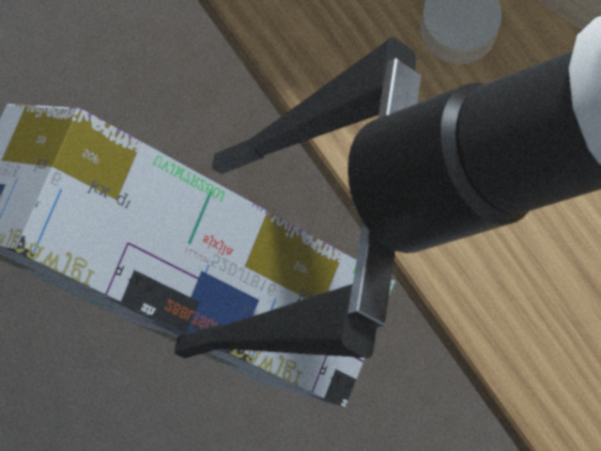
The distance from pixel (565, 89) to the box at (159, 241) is 8.7 in.
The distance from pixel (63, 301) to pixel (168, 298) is 37.3 in.
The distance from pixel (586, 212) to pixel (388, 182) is 11.5 in.
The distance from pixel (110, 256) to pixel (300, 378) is 4.8 in.
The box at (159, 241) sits 29.0 in from the camera.
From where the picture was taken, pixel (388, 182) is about 25.6 in away.
